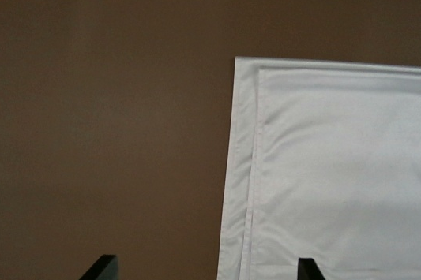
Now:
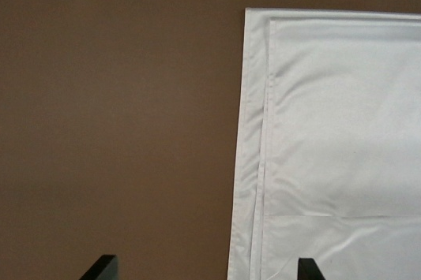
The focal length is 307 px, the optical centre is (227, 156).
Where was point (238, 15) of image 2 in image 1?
[228, 63]
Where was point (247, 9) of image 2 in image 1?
[237, 58]
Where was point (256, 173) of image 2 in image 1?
[243, 220]
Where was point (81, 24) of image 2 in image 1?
[75, 68]
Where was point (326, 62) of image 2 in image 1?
[316, 111]
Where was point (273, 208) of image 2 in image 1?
[260, 257]
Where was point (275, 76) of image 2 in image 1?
[264, 123]
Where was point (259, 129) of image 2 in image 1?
[247, 176]
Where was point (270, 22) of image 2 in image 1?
[259, 71]
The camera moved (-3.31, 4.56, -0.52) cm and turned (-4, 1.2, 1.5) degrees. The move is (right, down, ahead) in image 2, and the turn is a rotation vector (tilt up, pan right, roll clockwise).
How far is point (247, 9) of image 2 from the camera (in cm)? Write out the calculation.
Same point in image 1: (237, 58)
Lens distortion: small
Corrected for the turn = (237, 58) rotated by (4, -1.2, -1.5) degrees = (228, 34)
Parallax in y = 34 − 9 = 25 px
Pixels from centre = 34 − 156 = -122 px
Depth = (focal length × move down − pixels from centre × move ahead) / parallax = (307 × 4.56 − (-122) × (-0.52)) / 25 = (1399.92 − 63.44) / 25 = 1336.48 / 25 = 53.5 cm
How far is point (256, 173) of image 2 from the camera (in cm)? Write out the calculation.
Same point in image 1: (243, 220)
Lens distortion: small
Corrected for the turn = (243, 220) rotated by (4, -1.2, -1.5) degrees = (238, 198)
Parallax in y = 198 − 173 = 25 px
Pixels from centre = 198 − 156 = 42 px
Depth = (focal length × move down − pixels from centre × move ahead) / parallax = (307 × 4.56 − 42 × (-0.52)) / 25 = (1399.92 − (-21.84)) / 25 = 1421.76 / 25 = 56.9 cm
